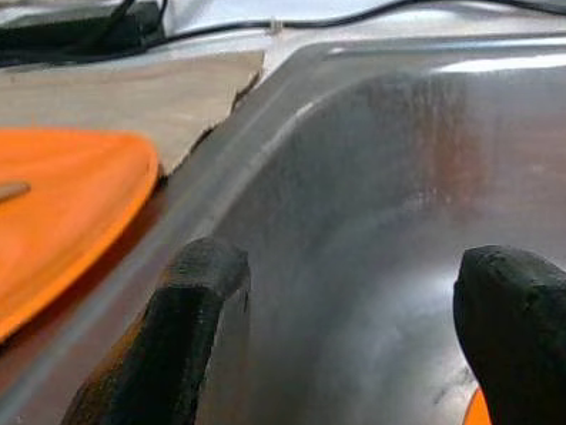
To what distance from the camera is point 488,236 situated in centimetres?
38.5

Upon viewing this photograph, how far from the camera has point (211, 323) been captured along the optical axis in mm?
73

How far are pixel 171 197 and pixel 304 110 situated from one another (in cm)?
11.0

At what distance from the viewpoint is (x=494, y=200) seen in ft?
1.230

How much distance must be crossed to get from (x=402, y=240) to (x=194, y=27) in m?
0.250

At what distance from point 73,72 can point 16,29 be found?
0.091 m

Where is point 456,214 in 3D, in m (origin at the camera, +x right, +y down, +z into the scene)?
(0.117, 0.001, 0.379)

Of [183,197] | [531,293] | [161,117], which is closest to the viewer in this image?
[531,293]

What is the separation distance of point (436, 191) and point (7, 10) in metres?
0.434

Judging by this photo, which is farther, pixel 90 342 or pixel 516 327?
pixel 90 342

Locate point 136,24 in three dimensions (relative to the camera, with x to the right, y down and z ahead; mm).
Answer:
(-115, -147, 453)

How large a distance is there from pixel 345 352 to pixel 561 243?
0.548ft

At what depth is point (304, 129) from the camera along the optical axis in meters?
0.307

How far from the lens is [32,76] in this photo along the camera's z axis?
43.3cm

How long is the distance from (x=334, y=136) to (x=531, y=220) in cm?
15.5

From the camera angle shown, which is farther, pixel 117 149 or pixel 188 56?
pixel 188 56

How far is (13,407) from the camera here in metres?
0.139

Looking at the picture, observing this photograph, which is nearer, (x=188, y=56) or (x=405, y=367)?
(x=405, y=367)

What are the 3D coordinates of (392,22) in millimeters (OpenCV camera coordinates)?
(83, -143, 426)

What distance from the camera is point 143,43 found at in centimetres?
46.0

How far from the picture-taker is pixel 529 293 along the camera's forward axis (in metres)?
0.076

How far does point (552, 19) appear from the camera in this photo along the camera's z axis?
38.2 cm

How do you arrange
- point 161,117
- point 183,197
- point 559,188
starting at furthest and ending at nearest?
point 559,188 > point 161,117 > point 183,197
